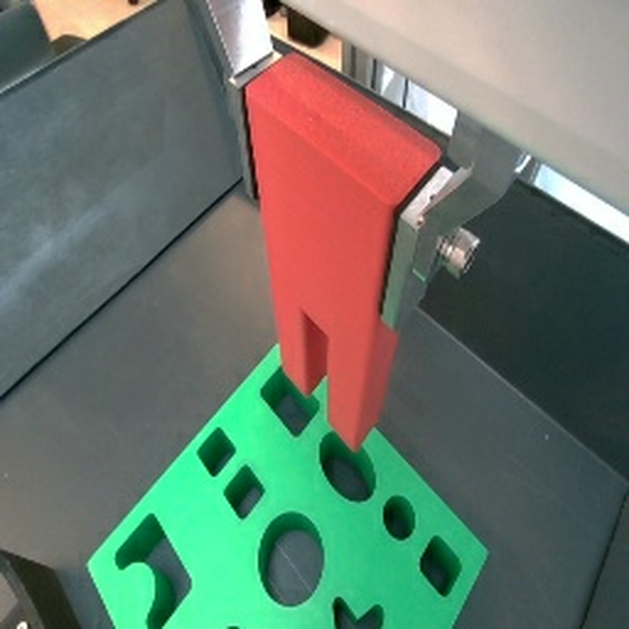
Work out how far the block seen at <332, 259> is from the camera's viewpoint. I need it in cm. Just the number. 13.7
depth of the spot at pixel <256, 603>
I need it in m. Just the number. 0.289
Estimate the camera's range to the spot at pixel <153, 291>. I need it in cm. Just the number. 49.2
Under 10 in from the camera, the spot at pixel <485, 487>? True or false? false
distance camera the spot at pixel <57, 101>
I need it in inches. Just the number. 18.1
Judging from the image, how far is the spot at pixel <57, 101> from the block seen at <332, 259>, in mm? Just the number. 481
